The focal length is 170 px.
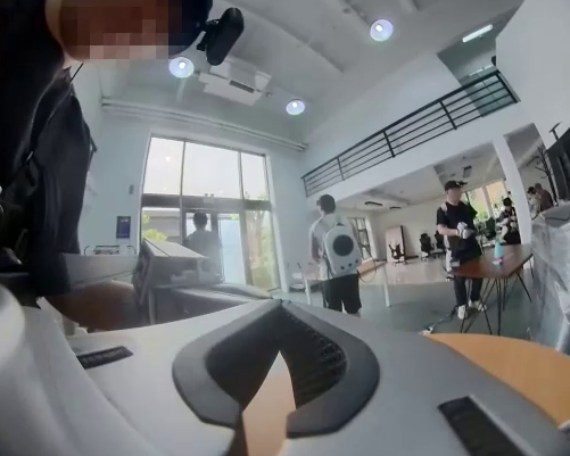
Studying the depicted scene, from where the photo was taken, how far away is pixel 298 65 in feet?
12.304

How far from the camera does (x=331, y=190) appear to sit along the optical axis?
550.8 centimetres

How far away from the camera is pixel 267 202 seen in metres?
5.842

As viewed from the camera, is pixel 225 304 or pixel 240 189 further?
pixel 240 189

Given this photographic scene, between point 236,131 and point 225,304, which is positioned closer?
point 225,304

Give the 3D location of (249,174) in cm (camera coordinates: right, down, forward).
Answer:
(-122.1, -183.4, 564.5)

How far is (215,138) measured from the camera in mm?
4722

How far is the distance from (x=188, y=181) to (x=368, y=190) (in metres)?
5.226

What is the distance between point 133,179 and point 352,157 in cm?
618.4

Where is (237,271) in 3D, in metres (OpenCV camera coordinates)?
(-1.413, 1.299, 4.968)

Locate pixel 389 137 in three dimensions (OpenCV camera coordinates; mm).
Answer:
(2898, -2448, 3888)

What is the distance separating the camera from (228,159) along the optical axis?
17.232 feet

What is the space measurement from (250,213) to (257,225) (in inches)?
18.23

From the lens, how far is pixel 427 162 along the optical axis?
126.24 inches

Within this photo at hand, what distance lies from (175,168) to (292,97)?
451.4 cm

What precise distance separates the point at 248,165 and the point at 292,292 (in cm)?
448.9

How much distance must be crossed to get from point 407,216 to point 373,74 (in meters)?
5.907

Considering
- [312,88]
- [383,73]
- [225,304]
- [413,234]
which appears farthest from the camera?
[413,234]

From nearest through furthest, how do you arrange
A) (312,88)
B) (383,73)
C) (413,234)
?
(383,73) → (312,88) → (413,234)

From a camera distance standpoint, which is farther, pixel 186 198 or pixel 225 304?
pixel 186 198

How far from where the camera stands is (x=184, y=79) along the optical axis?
3009 millimetres

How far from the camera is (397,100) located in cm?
350.8

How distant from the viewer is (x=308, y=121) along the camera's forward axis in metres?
5.958
